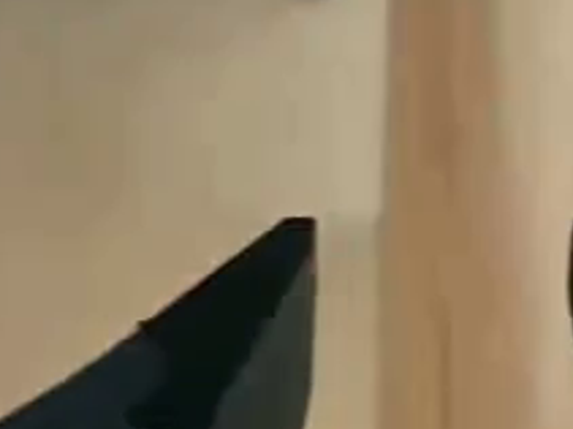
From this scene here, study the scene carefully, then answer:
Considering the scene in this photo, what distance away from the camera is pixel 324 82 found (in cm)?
18.2

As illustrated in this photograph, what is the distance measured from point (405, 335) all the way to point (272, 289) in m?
0.112

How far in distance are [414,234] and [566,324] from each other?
0.045 m

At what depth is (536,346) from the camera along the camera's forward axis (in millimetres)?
202

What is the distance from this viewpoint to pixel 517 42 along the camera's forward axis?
0.194 metres

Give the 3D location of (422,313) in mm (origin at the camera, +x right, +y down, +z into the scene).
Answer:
(30, 21, 193)

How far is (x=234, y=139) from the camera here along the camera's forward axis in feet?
0.584

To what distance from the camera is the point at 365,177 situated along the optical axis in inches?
7.34

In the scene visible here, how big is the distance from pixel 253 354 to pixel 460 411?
0.134 meters

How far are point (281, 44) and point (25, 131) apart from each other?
5.1 centimetres

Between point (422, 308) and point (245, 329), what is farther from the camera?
point (422, 308)

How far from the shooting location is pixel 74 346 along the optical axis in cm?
17.3

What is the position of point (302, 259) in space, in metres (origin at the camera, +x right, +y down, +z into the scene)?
(0.002, 0.005, 0.094)

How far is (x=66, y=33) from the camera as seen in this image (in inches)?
6.60

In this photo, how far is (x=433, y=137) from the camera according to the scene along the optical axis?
0.624 feet

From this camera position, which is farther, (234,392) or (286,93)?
(286,93)

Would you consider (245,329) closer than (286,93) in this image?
Yes

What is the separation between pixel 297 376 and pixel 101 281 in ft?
0.284

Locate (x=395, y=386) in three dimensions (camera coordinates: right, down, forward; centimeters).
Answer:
(2.4, 3.6, 19.2)

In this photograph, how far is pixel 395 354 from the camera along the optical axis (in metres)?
0.192
